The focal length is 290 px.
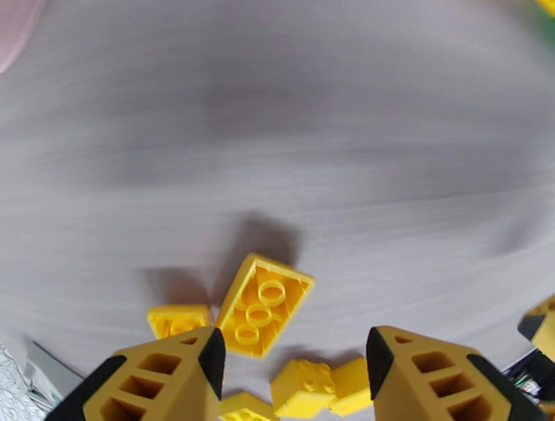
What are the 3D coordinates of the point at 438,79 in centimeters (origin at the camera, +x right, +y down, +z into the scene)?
(7.9, -6.6, 12.5)

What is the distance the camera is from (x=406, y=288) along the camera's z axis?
172mm

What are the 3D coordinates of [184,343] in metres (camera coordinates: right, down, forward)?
(-0.030, 0.041, 0.075)

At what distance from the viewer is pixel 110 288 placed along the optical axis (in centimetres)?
14.4

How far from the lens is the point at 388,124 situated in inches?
5.18

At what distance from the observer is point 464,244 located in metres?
0.167

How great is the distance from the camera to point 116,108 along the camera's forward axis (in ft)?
0.364

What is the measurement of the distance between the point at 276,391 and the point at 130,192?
16.6 cm

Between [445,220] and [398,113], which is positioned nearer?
[398,113]

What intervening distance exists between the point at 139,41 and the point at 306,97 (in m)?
0.082

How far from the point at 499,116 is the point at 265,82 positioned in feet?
0.470

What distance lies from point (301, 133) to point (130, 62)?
8.7 centimetres

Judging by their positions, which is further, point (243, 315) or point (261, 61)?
point (243, 315)

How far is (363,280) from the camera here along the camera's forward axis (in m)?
0.163

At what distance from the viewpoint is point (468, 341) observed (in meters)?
0.218

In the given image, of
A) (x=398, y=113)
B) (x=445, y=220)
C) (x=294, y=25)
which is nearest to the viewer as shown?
(x=294, y=25)

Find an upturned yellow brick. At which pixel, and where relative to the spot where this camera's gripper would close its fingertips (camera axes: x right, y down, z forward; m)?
(263, 305), offset (-0.013, -0.001, 0.043)

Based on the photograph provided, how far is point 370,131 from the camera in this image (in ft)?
0.432
